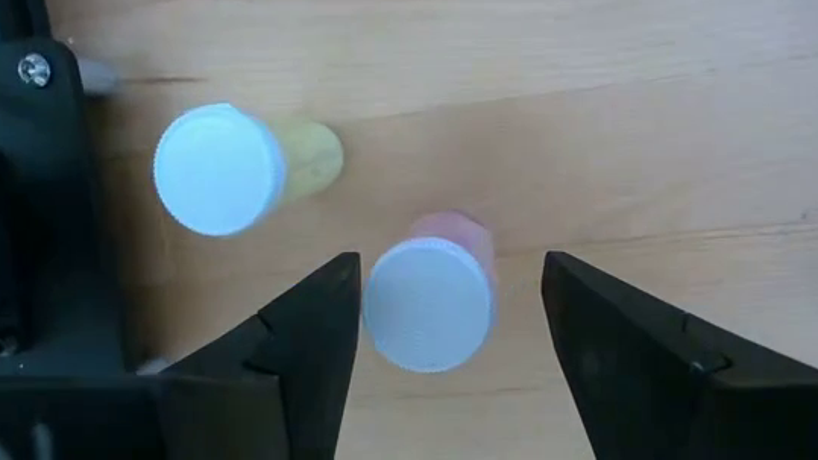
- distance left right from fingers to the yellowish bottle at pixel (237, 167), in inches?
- 1.8 in left.
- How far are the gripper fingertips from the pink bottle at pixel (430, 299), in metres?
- ~0.012 m.
